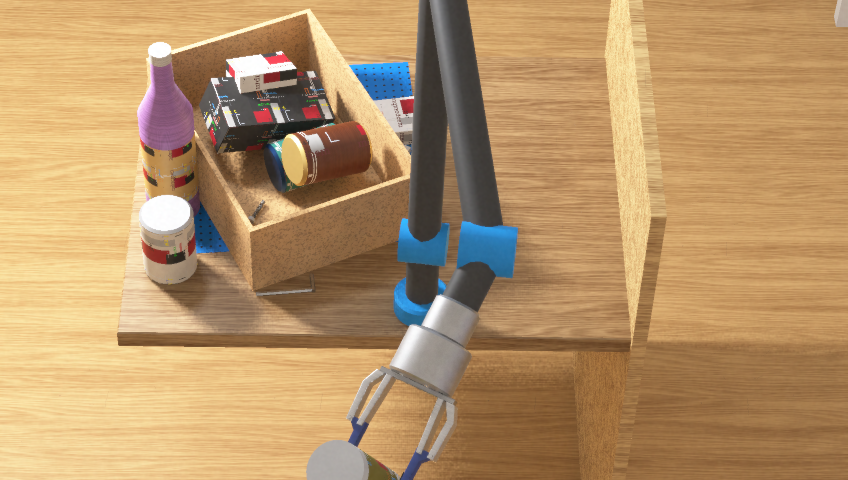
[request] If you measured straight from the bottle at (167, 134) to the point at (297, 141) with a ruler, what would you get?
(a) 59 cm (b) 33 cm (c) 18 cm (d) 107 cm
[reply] (c) 18 cm
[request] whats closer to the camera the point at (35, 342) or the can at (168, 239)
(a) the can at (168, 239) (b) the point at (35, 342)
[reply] (a) the can at (168, 239)
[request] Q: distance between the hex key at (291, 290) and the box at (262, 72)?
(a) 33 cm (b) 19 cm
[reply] (a) 33 cm
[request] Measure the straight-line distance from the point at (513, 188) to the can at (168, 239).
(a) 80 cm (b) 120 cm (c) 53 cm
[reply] (c) 53 cm
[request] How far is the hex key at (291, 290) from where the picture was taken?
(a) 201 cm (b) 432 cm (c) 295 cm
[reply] (c) 295 cm
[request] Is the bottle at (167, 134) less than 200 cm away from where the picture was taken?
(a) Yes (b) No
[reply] (b) No
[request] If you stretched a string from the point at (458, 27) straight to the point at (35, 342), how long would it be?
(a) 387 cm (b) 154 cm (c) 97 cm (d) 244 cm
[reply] (b) 154 cm
